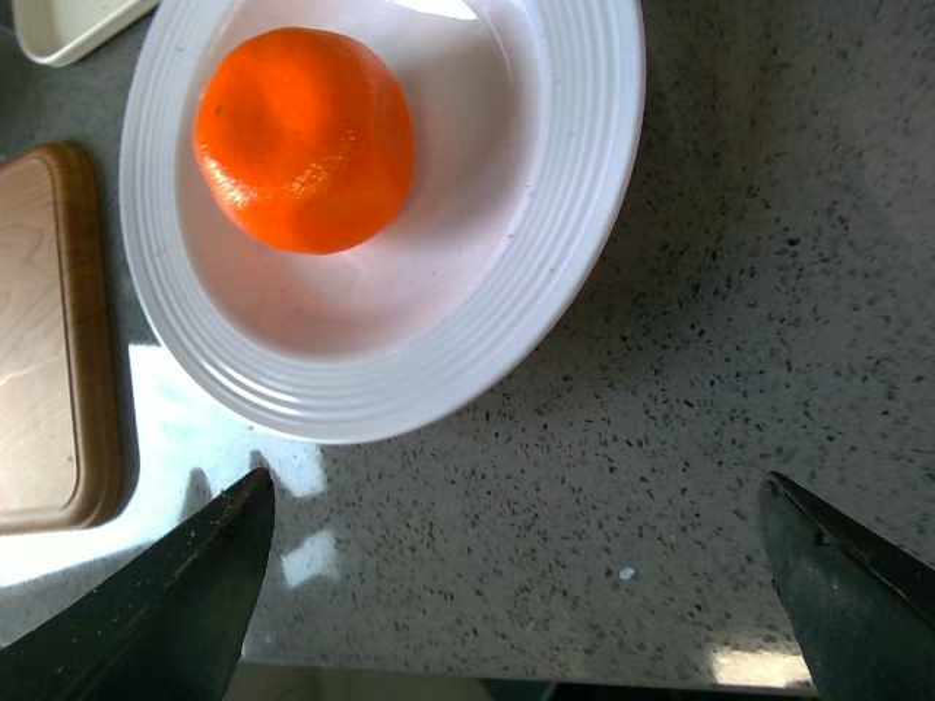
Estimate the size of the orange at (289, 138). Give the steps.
Real span: about 7.1 cm
Endpoints: (195, 126), (414, 154)
Apparent span = sqrt((414 - 195)^2 + (154 - 126)^2) = 221 px
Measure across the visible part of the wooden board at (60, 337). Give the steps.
Real span: about 21.3 cm
Endpoints: (60, 143), (60, 527)
Apparent span = 527 - 143 = 384 px
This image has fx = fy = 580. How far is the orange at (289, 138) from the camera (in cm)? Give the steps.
Depth = focal length * real span / apparent span = 580 * 7.1 / 221 = 18.6 cm
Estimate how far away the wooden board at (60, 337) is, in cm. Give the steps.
Depth = focal length * real span / apparent span = 580 * 21.3 / 384 = 32.2 cm
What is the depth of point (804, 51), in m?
0.174
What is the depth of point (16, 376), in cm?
33.2
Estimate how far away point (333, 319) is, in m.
0.229
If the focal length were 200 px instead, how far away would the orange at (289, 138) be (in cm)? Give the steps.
Depth = focal length * real span / apparent span = 200 * 7.1 / 221 = 6.4 cm
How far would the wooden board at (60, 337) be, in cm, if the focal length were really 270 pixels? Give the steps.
Depth = focal length * real span / apparent span = 270 * 21.3 / 384 = 15.0 cm
